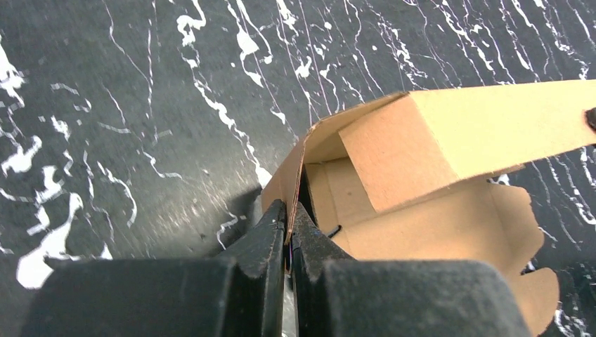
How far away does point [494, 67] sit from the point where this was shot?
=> 34 cm
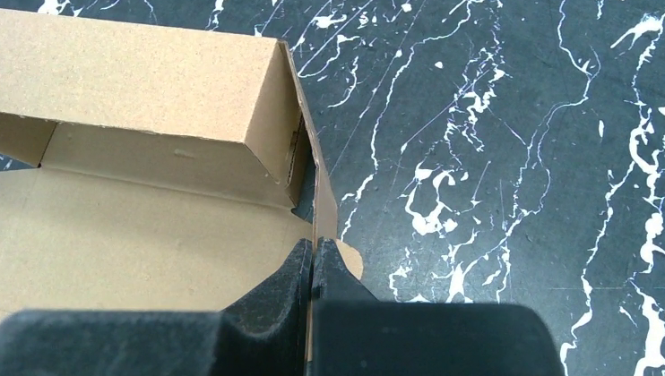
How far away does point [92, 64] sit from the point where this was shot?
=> 16 cm
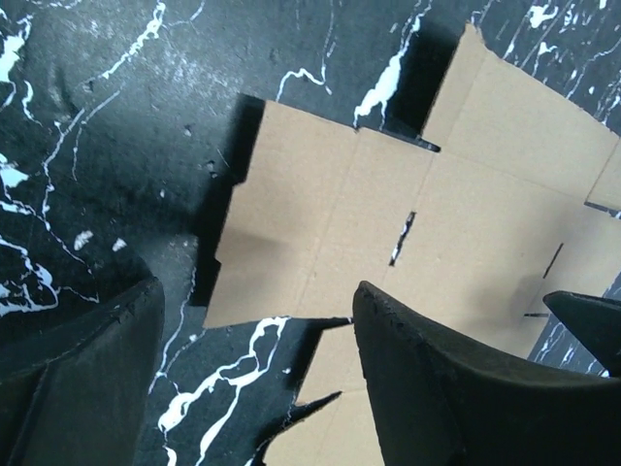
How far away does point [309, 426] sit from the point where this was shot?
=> 24 cm
